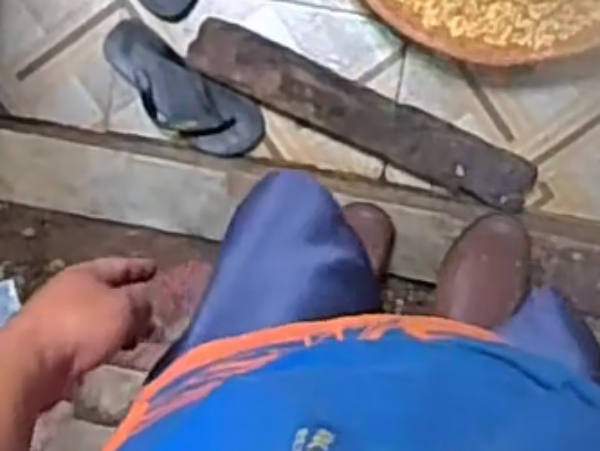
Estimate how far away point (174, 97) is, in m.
1.459
